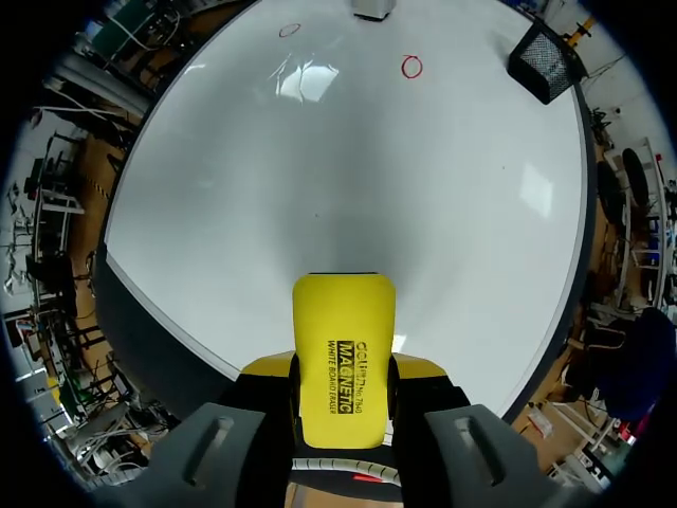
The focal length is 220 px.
How far back from the lens is the point at (445,174)? Report lengths in cm.
~16.1 centimeters
Work out how far the point at (273,133) is from the camera's viewpoint. Report lengths in cm.
~16.7 centimeters
Work out how far the point at (243,265) is from the camera's viewpoint. Report lengths in cm.
~17.3 centimeters
